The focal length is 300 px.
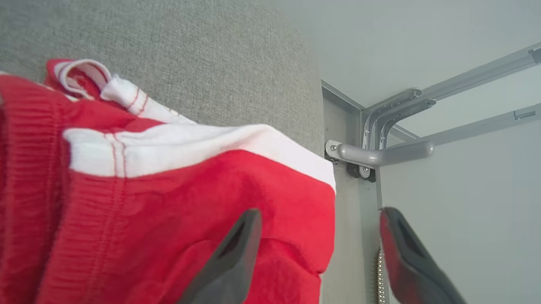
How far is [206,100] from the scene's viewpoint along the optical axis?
0.244 metres

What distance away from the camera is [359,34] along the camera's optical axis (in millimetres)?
575

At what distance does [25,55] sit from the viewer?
0.602ft

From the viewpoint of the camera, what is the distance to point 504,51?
51.3 cm

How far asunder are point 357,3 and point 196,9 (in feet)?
1.165

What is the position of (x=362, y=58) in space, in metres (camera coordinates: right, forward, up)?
(0.193, 0.622, 0.195)

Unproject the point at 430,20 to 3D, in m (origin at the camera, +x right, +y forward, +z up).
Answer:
(0.279, 0.510, 0.231)

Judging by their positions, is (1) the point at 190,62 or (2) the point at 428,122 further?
(2) the point at 428,122

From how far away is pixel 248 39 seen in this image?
292mm

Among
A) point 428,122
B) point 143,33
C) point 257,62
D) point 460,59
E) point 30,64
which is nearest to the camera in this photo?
point 30,64

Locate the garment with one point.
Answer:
(111, 219)

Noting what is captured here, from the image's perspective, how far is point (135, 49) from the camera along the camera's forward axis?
0.223m

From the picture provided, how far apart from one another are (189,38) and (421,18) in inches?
17.28

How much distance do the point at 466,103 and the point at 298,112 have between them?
57.5 cm

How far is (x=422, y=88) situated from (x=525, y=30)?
217mm

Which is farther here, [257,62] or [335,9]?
[335,9]

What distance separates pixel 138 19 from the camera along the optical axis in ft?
0.762

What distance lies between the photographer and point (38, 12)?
0.640 feet
